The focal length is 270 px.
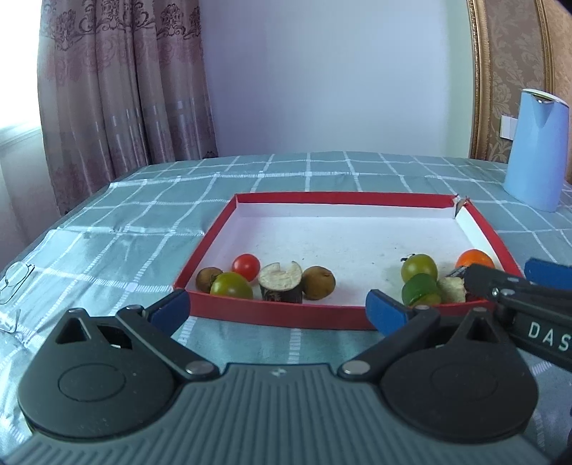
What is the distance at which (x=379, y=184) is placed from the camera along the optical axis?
1.455 feet

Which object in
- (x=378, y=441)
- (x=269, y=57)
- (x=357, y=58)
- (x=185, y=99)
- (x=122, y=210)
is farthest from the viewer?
(x=185, y=99)

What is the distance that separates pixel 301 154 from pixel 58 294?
1.889ft

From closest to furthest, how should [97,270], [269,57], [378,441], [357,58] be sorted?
[378,441]
[97,270]
[357,58]
[269,57]

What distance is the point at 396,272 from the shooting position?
246 millimetres

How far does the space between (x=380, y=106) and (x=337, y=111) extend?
0.615ft

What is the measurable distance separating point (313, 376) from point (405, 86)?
1.136 meters

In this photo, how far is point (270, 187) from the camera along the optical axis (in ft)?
1.496

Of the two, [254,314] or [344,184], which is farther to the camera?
[344,184]

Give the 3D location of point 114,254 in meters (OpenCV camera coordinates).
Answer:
(-0.219, 0.037, 0.307)

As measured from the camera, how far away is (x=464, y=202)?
0.301 m

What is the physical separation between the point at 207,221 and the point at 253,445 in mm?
344

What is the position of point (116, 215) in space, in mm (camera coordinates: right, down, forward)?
(-288, -20, 412)

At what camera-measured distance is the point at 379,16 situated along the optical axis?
76.5 cm

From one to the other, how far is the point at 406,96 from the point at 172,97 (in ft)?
3.357

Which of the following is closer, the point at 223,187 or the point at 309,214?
the point at 309,214

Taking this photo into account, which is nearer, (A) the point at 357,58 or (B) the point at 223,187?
(B) the point at 223,187

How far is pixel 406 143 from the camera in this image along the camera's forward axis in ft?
3.262

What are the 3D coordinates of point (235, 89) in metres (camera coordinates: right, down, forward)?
(-0.209, -0.661, 1.151)

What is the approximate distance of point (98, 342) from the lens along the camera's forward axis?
0.062m

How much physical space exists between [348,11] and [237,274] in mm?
1136

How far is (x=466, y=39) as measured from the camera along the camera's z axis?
65.4 centimetres

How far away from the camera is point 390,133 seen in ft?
3.286
